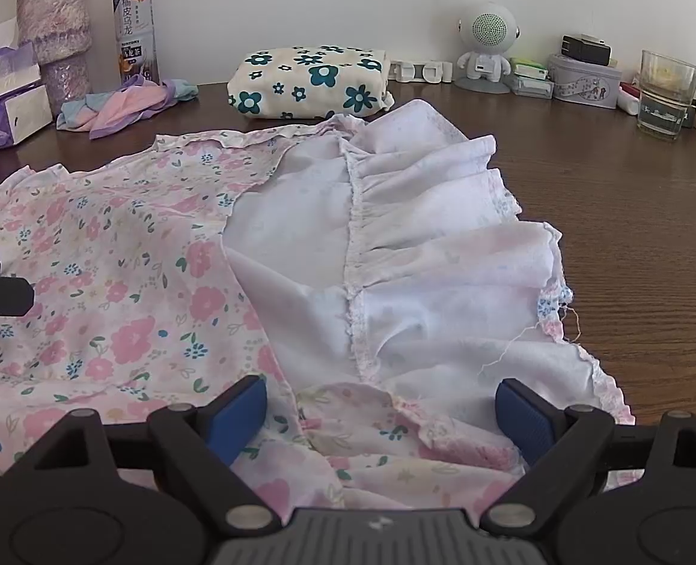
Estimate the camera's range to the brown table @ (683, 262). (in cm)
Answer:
23.5 cm
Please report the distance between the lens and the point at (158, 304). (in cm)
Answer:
20.9 cm
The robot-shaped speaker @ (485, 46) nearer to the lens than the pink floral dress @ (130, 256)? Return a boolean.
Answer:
false
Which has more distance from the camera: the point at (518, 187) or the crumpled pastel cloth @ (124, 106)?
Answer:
the crumpled pastel cloth @ (124, 106)
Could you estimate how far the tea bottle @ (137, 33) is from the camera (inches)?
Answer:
21.7 in
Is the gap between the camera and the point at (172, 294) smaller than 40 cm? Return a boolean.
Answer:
true
